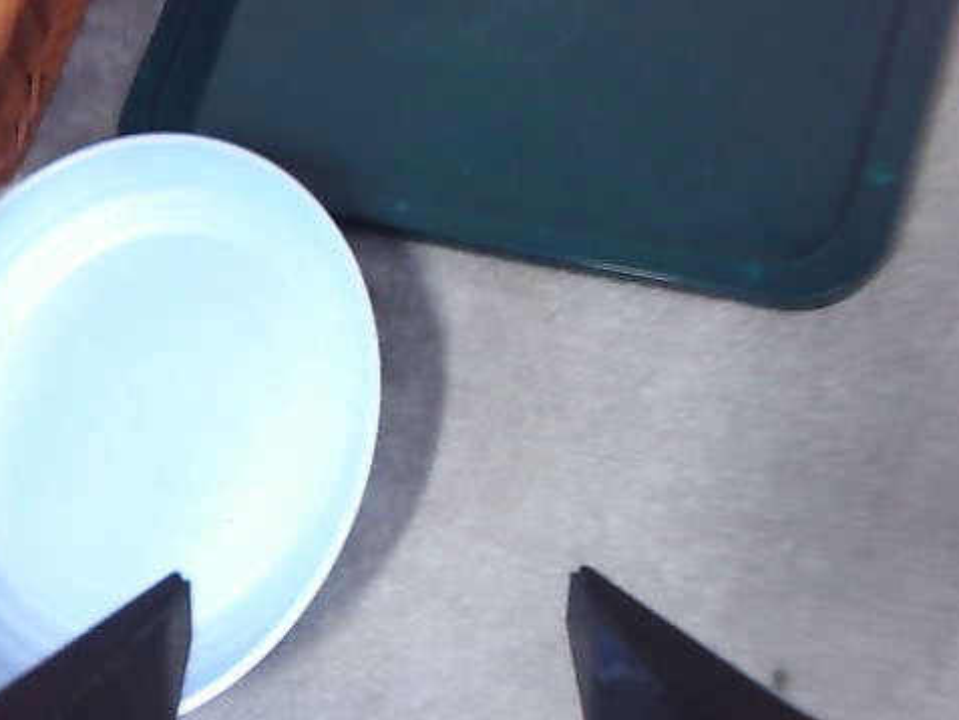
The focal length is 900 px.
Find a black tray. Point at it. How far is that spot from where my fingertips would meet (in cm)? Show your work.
Where the fingertips would meet: pixel (385, 599), depth ≈ 12.3 cm
Black tray: pixel (584, 83), depth ≈ 28.4 cm
Forward = object depth − fingertip depth = 28.4 − 12.3 = 16.1 cm
Right of the fingertips ≈ 6.3 cm
Down from the fingertips ≈ -12.3 cm
Total distance = √(forward² + right² + down²) = √(16.1² + 6.3² + (-12.3)²) = 21.2 cm
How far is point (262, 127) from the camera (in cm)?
33.0
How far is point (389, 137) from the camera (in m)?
0.307
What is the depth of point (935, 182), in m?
0.241
